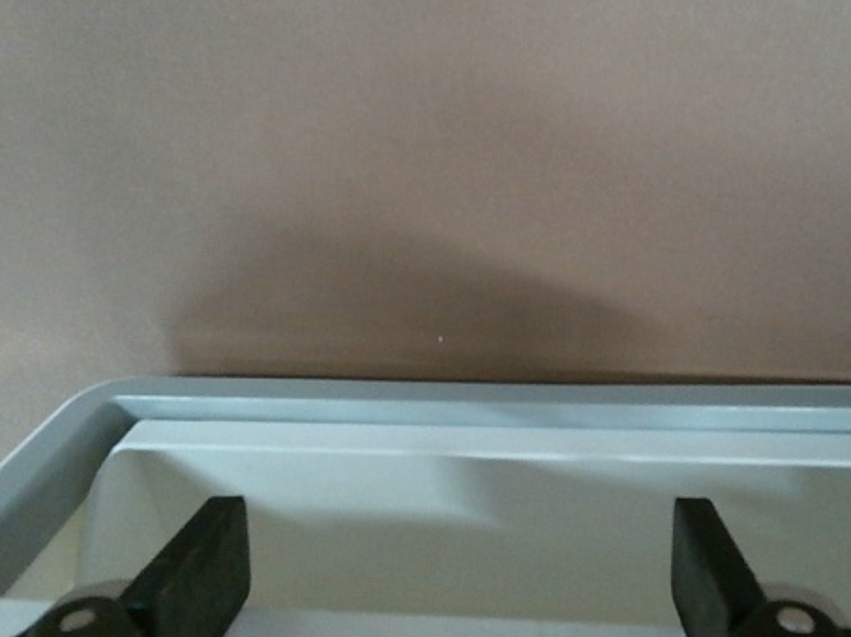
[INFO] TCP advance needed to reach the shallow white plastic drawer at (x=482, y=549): 1.6 inches.
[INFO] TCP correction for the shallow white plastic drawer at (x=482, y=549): Right 0.1 inches, down 0.9 inches.
